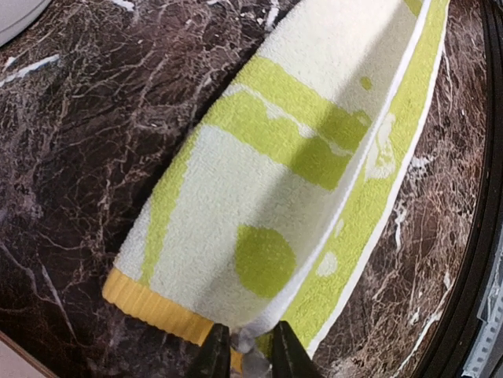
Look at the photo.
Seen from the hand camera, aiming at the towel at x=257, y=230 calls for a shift up.
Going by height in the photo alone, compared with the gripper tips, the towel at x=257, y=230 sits higher.
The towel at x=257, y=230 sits 5.1 inches from the camera.
